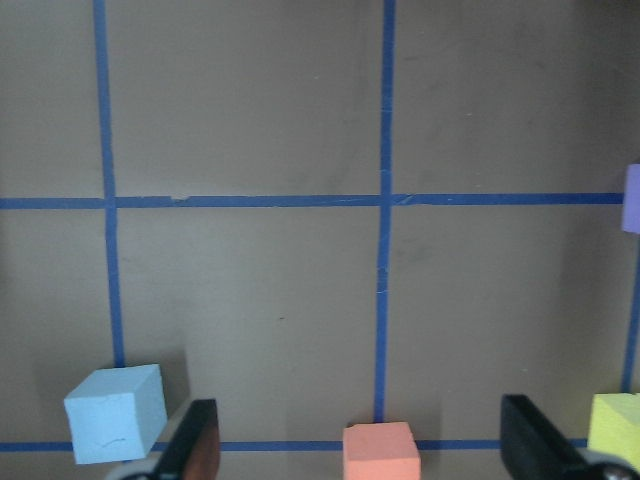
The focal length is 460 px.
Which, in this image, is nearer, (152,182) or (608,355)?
(152,182)

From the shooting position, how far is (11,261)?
42.6 centimetres

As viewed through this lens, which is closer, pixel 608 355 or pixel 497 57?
pixel 497 57

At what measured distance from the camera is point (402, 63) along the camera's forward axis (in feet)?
1.296

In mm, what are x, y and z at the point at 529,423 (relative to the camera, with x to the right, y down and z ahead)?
(55, 51, 126)

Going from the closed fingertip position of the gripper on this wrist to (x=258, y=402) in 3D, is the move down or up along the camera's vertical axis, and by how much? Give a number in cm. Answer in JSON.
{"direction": "down", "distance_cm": 10.0}

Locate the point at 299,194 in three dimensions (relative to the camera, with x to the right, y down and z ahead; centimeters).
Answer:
(-2.4, -3.8, 41.3)

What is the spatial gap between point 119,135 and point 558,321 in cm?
43.5

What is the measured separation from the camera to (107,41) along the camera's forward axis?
1.291ft

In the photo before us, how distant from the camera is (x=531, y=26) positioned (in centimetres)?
39.0

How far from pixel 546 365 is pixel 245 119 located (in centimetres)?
36.2

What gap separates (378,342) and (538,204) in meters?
0.192

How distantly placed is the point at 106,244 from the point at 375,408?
0.296 meters

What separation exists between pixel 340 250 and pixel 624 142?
0.268 m

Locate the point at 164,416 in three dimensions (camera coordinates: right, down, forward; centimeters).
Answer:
(-15.2, 16.9, 43.5)

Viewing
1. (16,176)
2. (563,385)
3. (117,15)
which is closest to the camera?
(117,15)

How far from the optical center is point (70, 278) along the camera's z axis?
0.426 meters

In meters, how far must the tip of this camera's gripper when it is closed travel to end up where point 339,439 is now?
0.323

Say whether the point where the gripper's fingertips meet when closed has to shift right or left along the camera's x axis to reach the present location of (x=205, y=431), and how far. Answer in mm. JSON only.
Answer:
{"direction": "left", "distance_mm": 45}

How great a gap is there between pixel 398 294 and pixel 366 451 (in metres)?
0.140

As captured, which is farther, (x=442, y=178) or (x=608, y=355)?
(x=608, y=355)

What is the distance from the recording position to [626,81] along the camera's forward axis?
15.64 inches

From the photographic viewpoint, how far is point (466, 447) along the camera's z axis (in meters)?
0.454

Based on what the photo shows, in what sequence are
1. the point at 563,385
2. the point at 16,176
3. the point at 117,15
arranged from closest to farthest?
the point at 117,15
the point at 16,176
the point at 563,385

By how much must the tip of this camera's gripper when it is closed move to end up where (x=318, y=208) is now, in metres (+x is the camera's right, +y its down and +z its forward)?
(-0.018, -0.086, 0.256)

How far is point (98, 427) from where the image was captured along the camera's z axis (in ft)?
1.255

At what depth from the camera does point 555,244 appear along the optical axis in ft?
1.382
